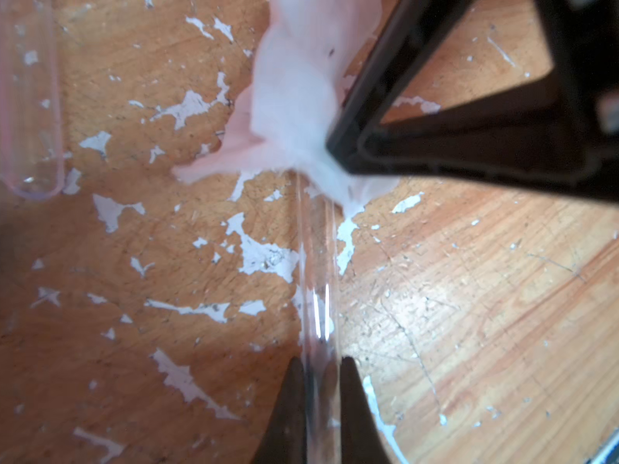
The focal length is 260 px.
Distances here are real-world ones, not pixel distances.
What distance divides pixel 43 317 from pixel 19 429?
0.103 ft

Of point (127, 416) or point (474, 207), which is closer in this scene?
point (127, 416)

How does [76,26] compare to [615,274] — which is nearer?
[76,26]

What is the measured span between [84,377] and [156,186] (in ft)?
0.21

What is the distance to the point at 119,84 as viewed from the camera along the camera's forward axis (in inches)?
3.88

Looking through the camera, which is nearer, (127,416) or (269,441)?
(269,441)

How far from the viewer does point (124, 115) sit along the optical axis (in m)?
0.10

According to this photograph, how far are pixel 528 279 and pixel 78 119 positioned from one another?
195mm

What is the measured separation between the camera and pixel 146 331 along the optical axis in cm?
9.5

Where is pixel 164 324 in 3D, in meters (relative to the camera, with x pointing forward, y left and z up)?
(0.095, 0.050, -0.030)

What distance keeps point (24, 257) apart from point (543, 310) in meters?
0.21

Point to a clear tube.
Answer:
(319,261)

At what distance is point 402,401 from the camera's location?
10.5 centimetres

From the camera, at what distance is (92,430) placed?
0.298 feet

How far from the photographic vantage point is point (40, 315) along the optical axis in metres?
0.09

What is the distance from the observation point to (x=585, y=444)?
116 millimetres

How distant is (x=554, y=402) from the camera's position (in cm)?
11.5

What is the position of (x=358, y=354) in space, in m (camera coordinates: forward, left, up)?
(0.104, -0.020, -0.046)
